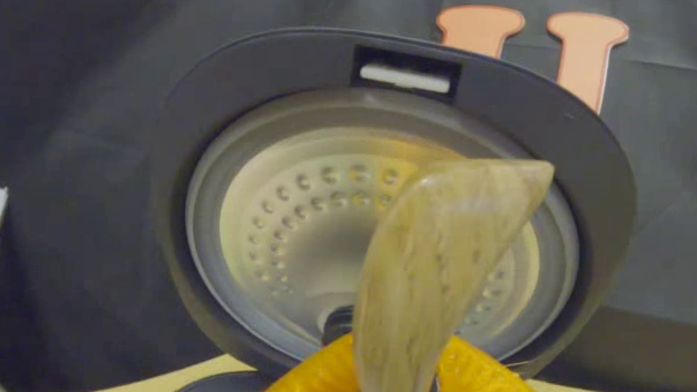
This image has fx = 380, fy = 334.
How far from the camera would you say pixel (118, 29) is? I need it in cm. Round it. 59 centimetres
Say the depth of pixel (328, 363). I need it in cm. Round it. 10 centimetres
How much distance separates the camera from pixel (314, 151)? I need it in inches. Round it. 5 inches
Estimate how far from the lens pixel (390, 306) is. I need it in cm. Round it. 7 centimetres
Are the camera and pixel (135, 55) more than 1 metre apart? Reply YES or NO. NO
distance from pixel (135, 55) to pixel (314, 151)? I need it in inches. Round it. 27 inches
